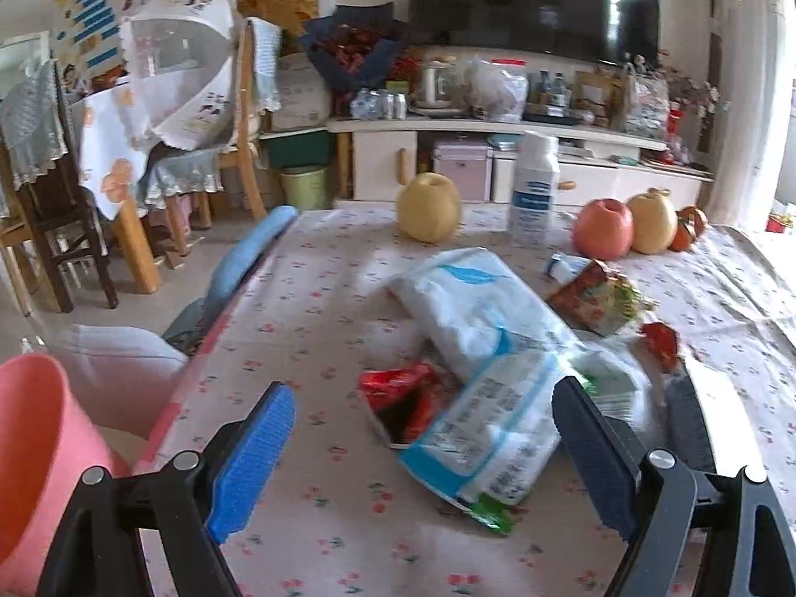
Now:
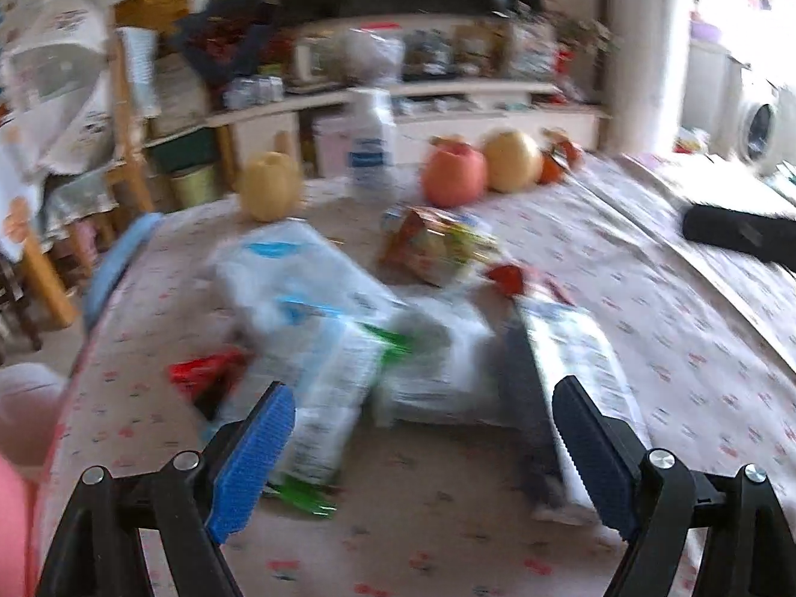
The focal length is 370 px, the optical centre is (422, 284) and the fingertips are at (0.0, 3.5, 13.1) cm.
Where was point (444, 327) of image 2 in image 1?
[626, 374]
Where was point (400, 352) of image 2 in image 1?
[592, 391]
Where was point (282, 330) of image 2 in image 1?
[497, 357]
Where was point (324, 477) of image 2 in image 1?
[518, 498]
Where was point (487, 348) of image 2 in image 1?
[651, 396]
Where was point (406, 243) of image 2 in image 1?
[582, 291]
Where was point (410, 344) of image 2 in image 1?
[597, 385]
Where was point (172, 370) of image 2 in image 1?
[367, 377]
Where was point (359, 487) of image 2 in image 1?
[542, 509]
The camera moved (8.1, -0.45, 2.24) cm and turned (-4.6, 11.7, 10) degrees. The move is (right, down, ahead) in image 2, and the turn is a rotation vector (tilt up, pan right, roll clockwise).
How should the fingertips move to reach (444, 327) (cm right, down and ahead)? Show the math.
Match in image 1: (626, 374)
Lens distortion: too large to triangulate
Depth by eye ≈ 21.5 cm
Right of the camera = (x − centre x) × depth / focal length = (444 − 422) × 21.5 / 370 = 1.3 cm
Down from the camera = (y − centre y) × depth / focal length = (327 − 284) × 21.5 / 370 = 2.5 cm
Offset = (right, down, depth) − fingertips = (1.3, 2.5, 21.5) − (0.0, 3.5, 13.1) = (1.3, -1.0, 8.4) cm
Is that point where the fingertips would close? no
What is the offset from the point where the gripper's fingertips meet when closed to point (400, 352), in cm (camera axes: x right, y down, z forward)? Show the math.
Match in image 1: (592, 391)
Lens distortion: too large to triangulate
Depth by eye ≈ 20.1 cm
Right of the camera = (x − centre x) × depth / focal length = (400 − 422) × 20.1 / 370 = -1.2 cm
Down from the camera = (y − centre y) × depth / focal length = (352 − 284) × 20.1 / 370 = 3.7 cm
Offset = (right, down, depth) − fingertips = (-1.2, 3.7, 20.1) − (0.0, 3.5, 13.1) = (-1.2, 0.2, 7.0) cm
Is that point where the fingertips would close? no
